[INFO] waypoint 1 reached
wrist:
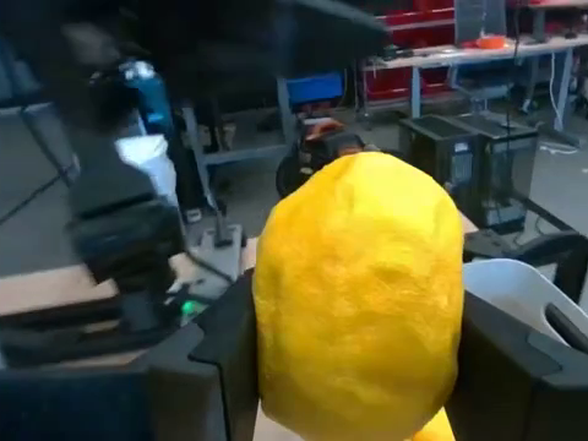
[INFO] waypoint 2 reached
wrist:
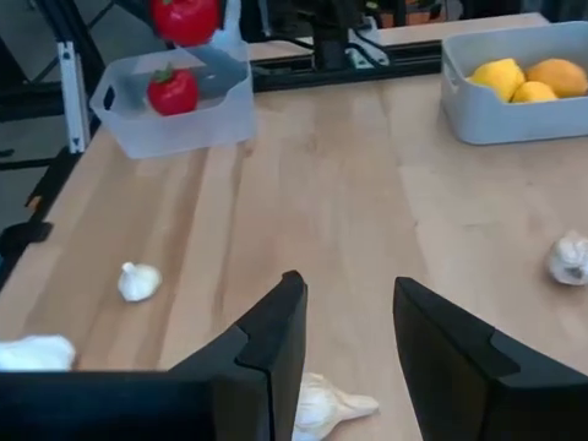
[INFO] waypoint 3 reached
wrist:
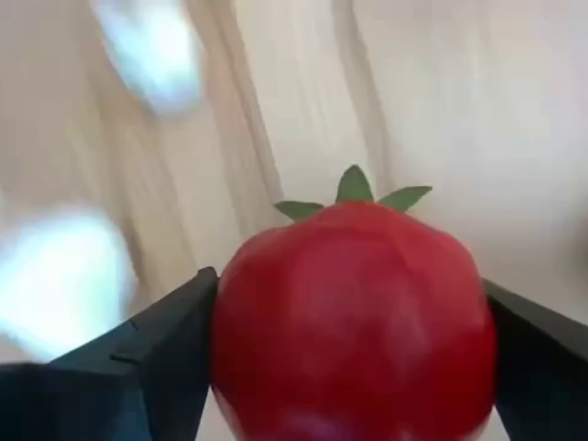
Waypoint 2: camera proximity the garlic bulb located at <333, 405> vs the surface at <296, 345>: the surface at <296, 345>
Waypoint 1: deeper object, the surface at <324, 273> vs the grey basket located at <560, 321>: the grey basket located at <560, 321>
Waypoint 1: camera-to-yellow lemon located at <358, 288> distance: 0.071 metres
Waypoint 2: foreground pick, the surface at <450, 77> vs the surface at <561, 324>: the surface at <561, 324>
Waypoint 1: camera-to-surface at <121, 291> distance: 0.377 metres
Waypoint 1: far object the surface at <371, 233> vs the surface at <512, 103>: the surface at <512, 103>
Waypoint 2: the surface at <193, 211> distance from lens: 0.454 metres
